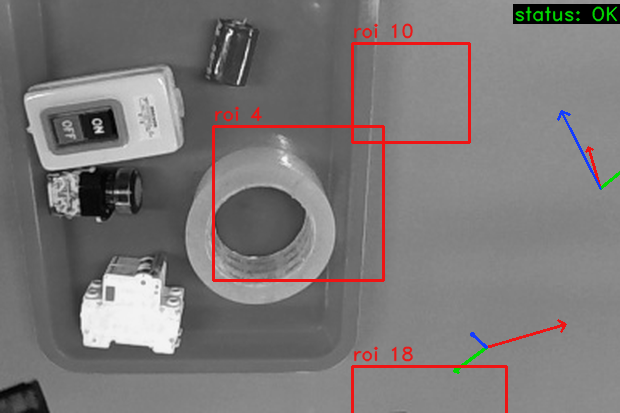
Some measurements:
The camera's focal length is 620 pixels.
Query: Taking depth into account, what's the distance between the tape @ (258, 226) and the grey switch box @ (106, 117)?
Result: A straight line from the tape @ (258, 226) to the grey switch box @ (106, 117) would be 6 inches long.
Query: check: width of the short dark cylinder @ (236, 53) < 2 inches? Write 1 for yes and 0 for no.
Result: 1
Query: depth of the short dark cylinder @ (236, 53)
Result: The estimated depth of the short dark cylinder @ (236, 53) from the camera is 17 inches.
